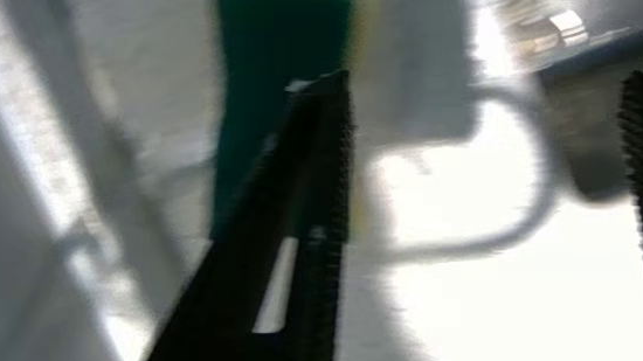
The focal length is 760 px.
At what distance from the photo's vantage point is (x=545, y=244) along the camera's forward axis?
311mm

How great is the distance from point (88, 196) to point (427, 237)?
135mm

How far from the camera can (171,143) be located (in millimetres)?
322

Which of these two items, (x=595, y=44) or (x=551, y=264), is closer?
(x=551, y=264)

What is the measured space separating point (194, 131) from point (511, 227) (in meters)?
0.138

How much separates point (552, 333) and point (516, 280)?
28mm

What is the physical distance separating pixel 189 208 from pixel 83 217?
40 mm

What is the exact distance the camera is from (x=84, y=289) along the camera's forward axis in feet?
0.981

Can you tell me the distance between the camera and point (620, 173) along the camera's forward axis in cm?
30.3

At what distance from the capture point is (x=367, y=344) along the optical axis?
0.322 m

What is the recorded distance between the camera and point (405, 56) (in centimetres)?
31.3

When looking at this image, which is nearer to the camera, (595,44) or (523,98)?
(523,98)

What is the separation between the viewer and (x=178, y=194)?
1.049ft

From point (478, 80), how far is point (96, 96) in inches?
6.26

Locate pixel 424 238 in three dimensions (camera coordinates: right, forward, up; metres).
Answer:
(0.044, 0.317, -0.025)

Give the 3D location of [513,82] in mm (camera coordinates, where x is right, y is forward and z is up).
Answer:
(81, 310, 41)

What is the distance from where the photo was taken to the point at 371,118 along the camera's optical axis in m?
0.316

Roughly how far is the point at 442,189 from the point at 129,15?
0.148 meters

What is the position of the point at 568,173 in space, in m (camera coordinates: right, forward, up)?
(0.104, 0.309, 0.003)

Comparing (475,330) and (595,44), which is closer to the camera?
(475,330)

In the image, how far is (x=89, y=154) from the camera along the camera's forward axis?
1.019 feet
